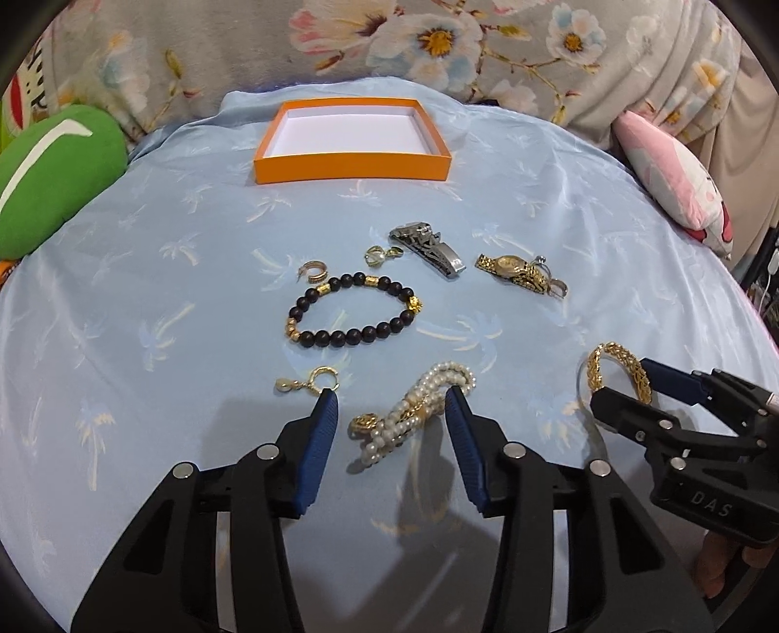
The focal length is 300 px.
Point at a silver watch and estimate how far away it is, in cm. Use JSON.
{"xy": [429, 243], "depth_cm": 20.2}
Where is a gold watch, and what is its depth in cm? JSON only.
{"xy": [518, 272], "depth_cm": 19.3}
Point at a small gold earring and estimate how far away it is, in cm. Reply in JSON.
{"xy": [309, 384], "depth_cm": 13.6}
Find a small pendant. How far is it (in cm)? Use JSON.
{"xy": [382, 253], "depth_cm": 20.1}
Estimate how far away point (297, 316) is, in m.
0.160
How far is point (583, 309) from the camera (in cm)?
18.9
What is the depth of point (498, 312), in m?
0.179
